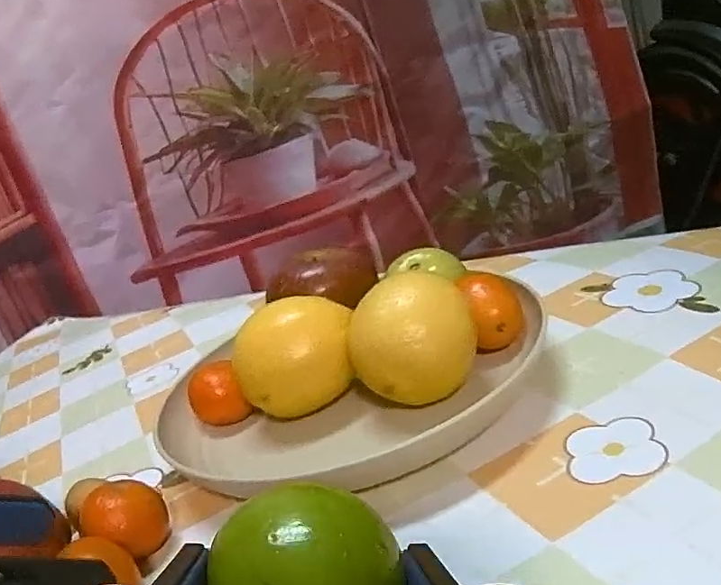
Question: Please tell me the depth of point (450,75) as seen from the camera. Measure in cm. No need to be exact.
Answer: About 106 centimetres from the camera.

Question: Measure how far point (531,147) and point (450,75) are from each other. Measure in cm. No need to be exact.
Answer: Straight line: 19 centimetres.

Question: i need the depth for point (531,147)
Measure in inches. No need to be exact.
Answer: Approximately 45 inches.

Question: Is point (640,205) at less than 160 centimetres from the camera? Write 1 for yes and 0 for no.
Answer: 1

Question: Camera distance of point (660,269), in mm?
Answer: The depth is 373 millimetres.

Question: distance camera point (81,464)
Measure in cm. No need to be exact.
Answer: Looks like 36 centimetres.

